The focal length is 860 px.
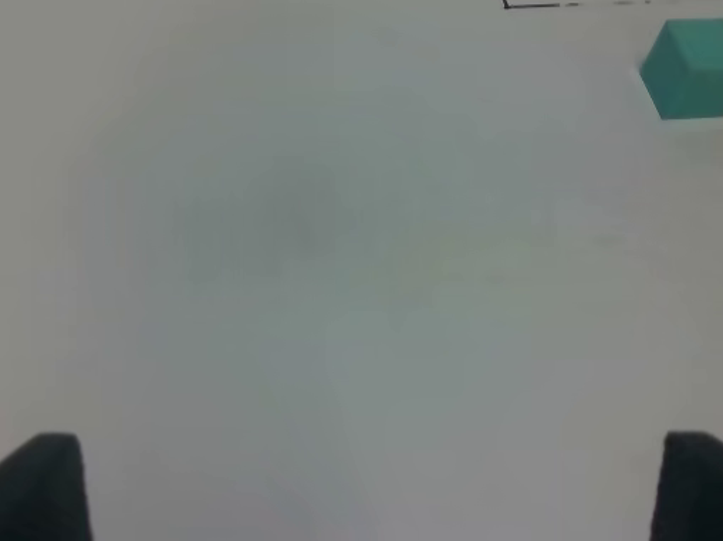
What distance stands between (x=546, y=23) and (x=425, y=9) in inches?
2.97

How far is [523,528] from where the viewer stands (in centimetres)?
35.0

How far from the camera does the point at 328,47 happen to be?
1.635 feet

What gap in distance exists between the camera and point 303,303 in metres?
0.40

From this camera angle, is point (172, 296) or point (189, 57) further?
point (189, 57)

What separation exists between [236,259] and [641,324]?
0.20m

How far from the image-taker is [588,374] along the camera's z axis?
395 millimetres

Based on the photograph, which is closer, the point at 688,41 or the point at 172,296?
the point at 172,296

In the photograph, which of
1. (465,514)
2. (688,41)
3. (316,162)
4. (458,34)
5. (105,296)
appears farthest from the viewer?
(458,34)

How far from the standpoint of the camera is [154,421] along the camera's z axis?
35.8 centimetres

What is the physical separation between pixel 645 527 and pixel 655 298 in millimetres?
333

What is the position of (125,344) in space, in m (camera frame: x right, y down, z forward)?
(-0.103, 0.032, 0.377)

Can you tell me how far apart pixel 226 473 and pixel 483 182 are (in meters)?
0.20

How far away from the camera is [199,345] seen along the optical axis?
0.38 m

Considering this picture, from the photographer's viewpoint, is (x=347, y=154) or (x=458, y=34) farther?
(x=458, y=34)

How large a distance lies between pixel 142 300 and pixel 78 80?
14.6cm

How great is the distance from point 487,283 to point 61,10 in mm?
287

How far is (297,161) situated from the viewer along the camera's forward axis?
44.7 cm

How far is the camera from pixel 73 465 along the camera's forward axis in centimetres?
10.8

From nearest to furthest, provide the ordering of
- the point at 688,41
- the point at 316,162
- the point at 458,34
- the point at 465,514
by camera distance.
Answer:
the point at 465,514 → the point at 316,162 → the point at 688,41 → the point at 458,34

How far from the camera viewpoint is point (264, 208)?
1.402ft

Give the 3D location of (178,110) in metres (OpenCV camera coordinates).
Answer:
(-0.098, -0.086, 0.458)

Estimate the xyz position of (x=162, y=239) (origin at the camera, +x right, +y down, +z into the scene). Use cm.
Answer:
(-9.5, -1.5, 41.0)
